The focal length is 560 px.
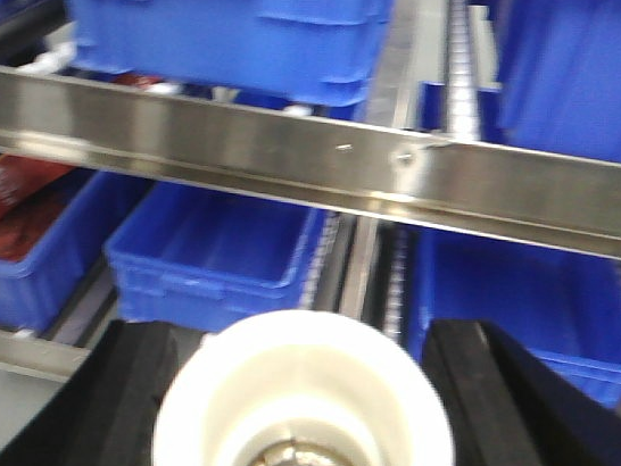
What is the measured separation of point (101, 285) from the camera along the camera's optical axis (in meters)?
1.099

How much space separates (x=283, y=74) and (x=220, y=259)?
1.831 feet

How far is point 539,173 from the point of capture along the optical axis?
0.514 m

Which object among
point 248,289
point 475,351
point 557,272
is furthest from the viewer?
point 557,272

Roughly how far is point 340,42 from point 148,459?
1.666 feet

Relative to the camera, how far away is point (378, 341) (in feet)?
0.362

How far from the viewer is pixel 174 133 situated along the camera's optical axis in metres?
0.556

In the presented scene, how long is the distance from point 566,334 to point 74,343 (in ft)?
2.911

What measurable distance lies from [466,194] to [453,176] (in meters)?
0.024

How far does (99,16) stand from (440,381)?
1.875 ft

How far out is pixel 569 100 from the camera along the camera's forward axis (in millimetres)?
479

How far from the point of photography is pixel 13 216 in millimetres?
1064

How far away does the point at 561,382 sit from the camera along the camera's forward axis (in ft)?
0.302

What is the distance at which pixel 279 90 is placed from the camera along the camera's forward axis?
23.35 inches

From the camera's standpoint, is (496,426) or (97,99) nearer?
(496,426)

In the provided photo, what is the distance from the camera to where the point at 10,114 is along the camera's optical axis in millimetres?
586

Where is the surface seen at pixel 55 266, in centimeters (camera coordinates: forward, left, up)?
(97.1, 44.0, -5.8)

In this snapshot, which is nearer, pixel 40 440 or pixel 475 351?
pixel 40 440

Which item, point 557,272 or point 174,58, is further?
point 557,272

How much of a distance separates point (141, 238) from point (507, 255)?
2.302 feet

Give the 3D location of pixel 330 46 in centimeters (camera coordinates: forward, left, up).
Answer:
(54.5, -1.9, 18.3)

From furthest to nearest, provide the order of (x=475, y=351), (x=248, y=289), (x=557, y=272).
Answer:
(x=557, y=272)
(x=248, y=289)
(x=475, y=351)

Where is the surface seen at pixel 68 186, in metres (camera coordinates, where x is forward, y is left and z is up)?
(1.106, 0.477, 0.091)
